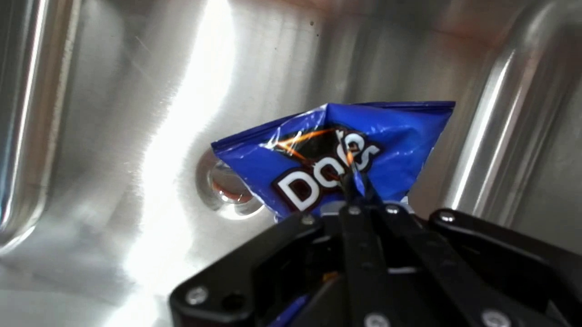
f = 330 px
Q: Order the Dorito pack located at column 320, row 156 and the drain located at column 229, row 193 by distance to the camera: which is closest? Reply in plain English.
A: The Dorito pack is closer to the camera.
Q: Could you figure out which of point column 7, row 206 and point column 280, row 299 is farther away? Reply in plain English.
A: I'd go with point column 7, row 206.
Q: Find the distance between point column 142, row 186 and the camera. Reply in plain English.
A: 29.8 cm or so.
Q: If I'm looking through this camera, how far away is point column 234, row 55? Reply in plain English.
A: Approximately 27.2 cm.
